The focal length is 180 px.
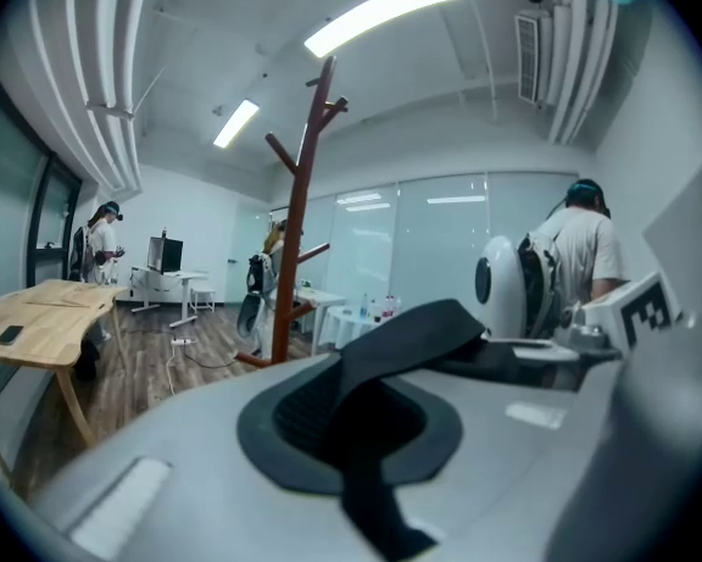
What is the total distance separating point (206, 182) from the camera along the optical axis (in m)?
2.821

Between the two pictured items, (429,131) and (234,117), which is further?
(429,131)

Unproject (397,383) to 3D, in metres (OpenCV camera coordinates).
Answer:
(0.023, 0.051, 0.085)

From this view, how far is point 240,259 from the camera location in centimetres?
368.5

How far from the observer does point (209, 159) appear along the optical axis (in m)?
2.722

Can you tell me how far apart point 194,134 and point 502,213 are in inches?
198.68

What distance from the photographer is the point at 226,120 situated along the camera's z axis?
78.96 inches

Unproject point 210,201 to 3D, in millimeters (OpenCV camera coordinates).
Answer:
(-2880, -1604, 2969)

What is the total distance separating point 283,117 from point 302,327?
3.563 meters

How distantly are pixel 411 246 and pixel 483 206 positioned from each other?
0.982 m

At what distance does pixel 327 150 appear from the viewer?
10.021ft

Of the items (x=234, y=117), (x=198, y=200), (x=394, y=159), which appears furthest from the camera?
(x=198, y=200)

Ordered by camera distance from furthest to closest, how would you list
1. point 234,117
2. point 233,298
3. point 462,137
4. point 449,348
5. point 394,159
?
point 233,298 > point 394,159 > point 462,137 > point 234,117 > point 449,348

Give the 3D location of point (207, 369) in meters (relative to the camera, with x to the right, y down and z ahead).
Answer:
(-1.445, 0.943, 1.490)

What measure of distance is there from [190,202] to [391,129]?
392.1cm

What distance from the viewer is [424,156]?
2.127 m

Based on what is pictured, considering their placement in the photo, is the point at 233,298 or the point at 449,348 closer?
the point at 449,348

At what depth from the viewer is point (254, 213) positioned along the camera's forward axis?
378.6 cm

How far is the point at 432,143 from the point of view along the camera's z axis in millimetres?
2054

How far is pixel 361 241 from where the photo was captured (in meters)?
2.643

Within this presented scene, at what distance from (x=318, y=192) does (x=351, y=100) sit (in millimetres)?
1641

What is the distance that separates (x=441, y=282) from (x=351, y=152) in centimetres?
255.7

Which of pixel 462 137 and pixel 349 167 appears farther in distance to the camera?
pixel 349 167
